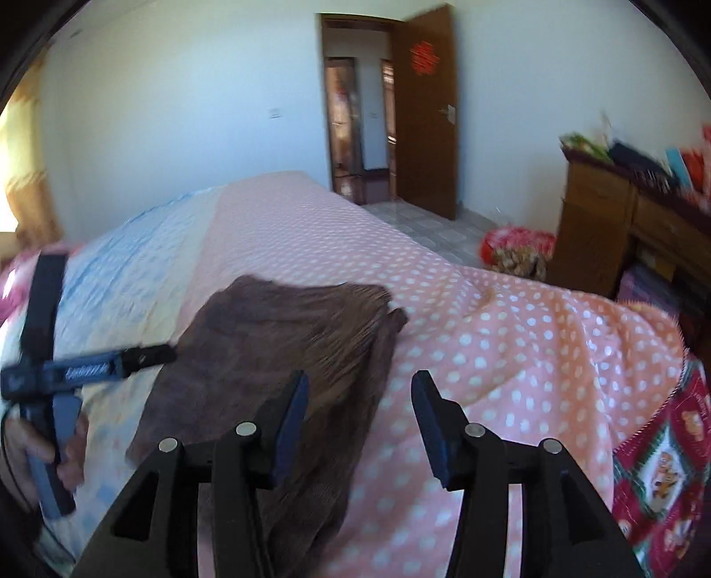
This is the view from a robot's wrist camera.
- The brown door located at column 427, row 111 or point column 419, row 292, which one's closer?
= point column 419, row 292
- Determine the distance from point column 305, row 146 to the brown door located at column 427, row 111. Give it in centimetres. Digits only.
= 113.1
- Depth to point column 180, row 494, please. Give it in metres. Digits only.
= 0.050
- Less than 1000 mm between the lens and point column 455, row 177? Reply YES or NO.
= NO
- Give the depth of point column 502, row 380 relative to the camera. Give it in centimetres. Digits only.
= 19.9
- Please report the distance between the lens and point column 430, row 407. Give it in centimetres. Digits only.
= 9.0
